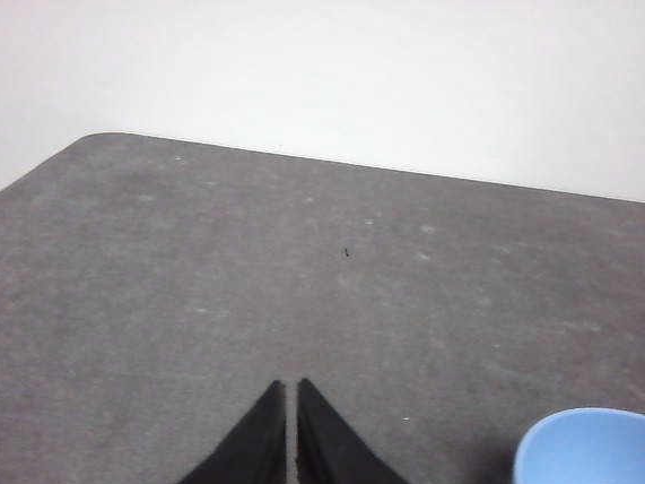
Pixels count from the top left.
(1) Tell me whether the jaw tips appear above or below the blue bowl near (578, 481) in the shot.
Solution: above
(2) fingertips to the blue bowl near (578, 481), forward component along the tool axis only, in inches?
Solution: 3.9 in
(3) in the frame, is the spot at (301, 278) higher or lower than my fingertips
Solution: higher
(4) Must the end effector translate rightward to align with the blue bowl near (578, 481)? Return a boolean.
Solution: true
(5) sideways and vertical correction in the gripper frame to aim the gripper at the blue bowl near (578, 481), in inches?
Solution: 5.6 in right; 4.6 in down
